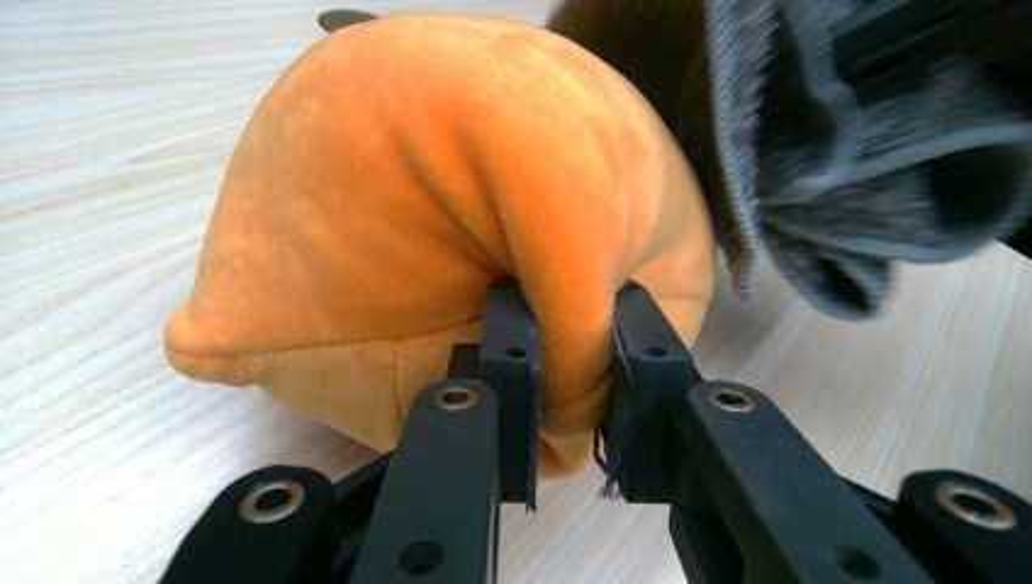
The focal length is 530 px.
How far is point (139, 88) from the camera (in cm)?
25.4
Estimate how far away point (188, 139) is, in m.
0.24
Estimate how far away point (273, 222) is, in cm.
9.4
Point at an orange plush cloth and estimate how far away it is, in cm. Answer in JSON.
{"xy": [456, 156], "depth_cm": 8.4}
